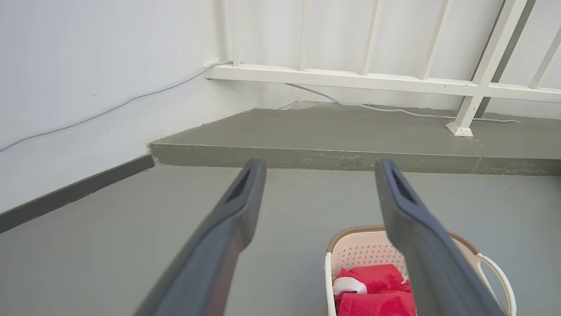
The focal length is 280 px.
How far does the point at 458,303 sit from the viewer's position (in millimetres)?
57

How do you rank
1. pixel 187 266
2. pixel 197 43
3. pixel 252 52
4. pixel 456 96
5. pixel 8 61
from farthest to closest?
1. pixel 456 96
2. pixel 252 52
3. pixel 197 43
4. pixel 8 61
5. pixel 187 266

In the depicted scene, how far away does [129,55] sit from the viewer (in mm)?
677

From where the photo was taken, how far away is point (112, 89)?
0.690m

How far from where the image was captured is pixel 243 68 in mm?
821

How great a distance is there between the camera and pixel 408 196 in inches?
3.47

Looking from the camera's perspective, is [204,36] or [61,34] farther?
[204,36]

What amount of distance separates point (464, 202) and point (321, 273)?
0.492 m

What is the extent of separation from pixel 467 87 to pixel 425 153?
257mm

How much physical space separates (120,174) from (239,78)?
432 millimetres

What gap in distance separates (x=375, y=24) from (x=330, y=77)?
19.3 cm

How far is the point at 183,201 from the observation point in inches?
30.18

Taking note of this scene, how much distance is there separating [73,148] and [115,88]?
177 mm

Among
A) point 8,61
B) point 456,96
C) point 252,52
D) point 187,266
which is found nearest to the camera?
point 187,266

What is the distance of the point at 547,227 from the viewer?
68.2 centimetres

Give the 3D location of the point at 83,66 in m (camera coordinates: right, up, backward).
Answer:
(-0.427, 0.200, -0.628)

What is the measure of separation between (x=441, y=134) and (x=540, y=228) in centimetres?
40.5

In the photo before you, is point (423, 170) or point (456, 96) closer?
point (423, 170)

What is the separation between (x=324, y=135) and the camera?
901 mm

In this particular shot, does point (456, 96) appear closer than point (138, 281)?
No

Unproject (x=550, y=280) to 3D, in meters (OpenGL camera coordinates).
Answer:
(0.630, -0.289, -0.562)

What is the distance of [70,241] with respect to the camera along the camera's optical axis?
666mm

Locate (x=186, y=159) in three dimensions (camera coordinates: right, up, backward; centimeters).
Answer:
(-28.2, -0.5, -86.5)
